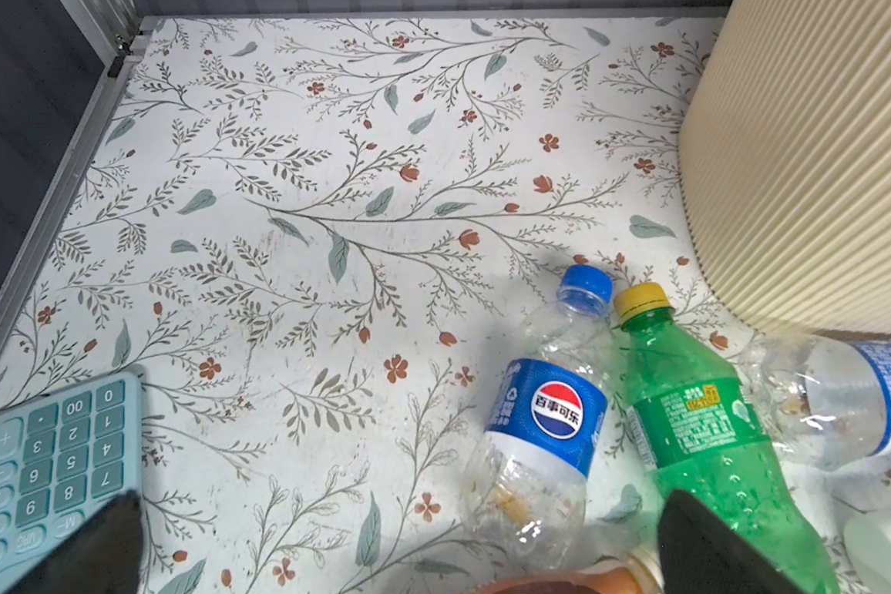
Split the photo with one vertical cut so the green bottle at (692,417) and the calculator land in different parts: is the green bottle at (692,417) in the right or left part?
right

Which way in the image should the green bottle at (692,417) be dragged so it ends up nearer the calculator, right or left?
left

